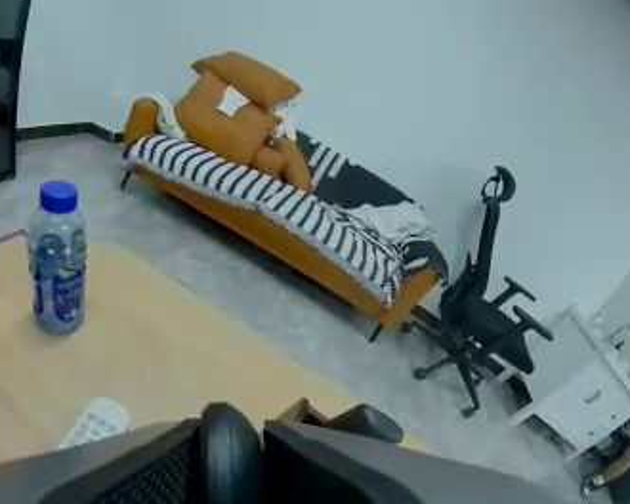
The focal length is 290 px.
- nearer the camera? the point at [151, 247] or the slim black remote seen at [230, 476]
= slim black remote seen at [230, 476]
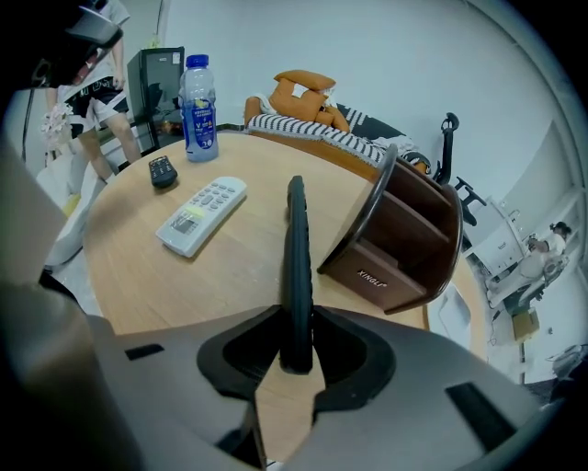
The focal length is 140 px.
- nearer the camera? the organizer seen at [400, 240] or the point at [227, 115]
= organizer seen at [400, 240]
